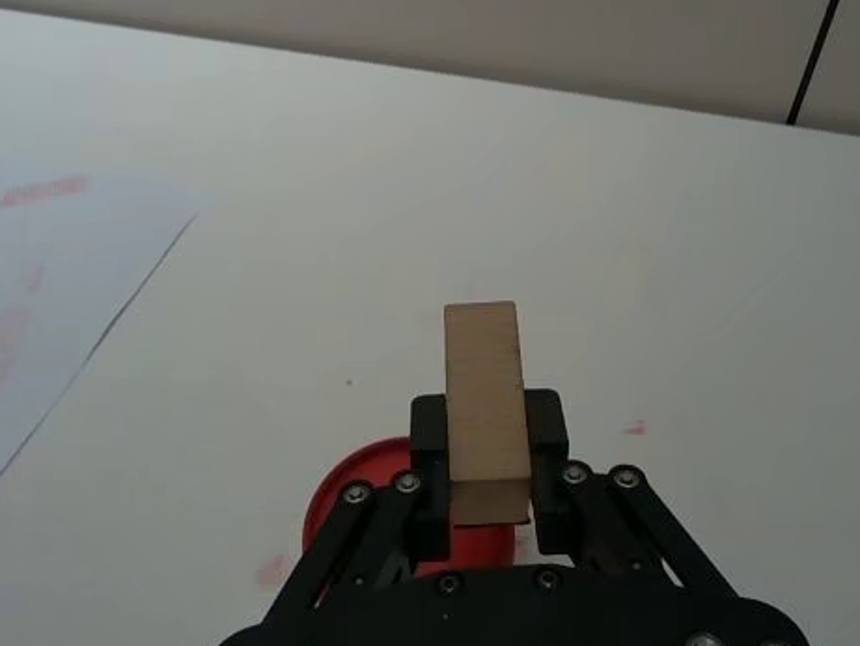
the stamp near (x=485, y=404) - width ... 1.7 centimeters.
